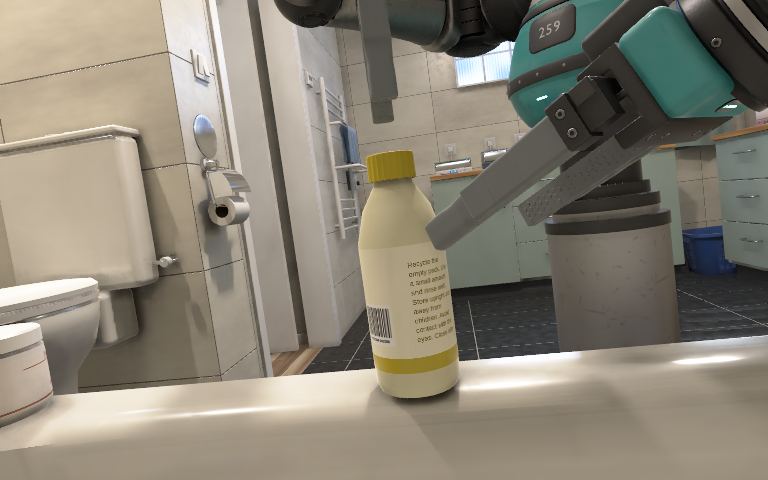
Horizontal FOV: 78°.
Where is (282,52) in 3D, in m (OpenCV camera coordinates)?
(-0.523, -0.967, 2.462)

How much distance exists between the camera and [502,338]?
7.587 feet

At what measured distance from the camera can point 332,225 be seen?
9.183 feet

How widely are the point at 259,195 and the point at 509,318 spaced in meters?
1.514

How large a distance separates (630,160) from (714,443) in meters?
0.202

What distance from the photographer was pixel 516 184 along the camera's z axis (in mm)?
218

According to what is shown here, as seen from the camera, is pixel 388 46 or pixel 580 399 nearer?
pixel 388 46

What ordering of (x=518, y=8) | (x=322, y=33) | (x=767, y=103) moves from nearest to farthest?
1. (x=767, y=103)
2. (x=518, y=8)
3. (x=322, y=33)

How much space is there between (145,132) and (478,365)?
1242 millimetres

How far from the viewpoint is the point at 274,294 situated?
253.8 centimetres

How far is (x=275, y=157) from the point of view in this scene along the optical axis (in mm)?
2628

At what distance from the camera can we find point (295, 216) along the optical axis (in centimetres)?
253.1

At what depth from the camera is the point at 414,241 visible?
33.9 centimetres

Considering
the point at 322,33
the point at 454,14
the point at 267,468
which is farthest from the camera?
the point at 322,33

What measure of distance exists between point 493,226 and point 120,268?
2332mm

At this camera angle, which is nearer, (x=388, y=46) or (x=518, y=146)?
(x=518, y=146)

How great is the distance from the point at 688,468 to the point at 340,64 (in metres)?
3.664

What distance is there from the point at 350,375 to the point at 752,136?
2.903m

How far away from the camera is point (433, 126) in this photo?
357.3cm

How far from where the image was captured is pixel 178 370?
1.366 metres

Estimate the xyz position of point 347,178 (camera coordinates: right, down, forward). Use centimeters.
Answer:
(-25.5, -43.0, 333.8)

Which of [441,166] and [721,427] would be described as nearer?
[721,427]

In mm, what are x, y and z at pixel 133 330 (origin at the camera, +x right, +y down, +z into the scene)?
(-699, 252, 1332)
